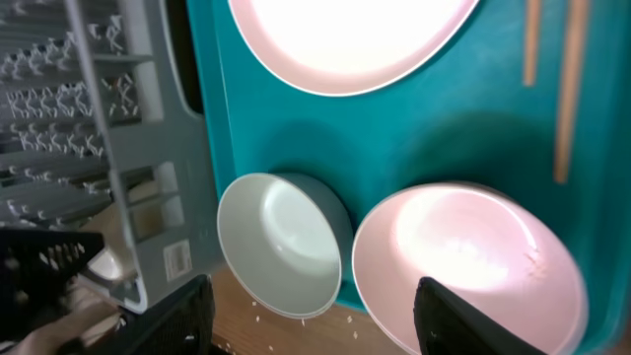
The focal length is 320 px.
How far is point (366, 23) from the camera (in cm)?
21.1
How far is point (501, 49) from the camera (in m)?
0.18
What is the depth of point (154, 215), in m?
0.28
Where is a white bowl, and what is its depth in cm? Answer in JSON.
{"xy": [283, 225], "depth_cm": 30.1}
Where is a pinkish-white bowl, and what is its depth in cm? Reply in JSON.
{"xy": [446, 232], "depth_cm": 22.1}
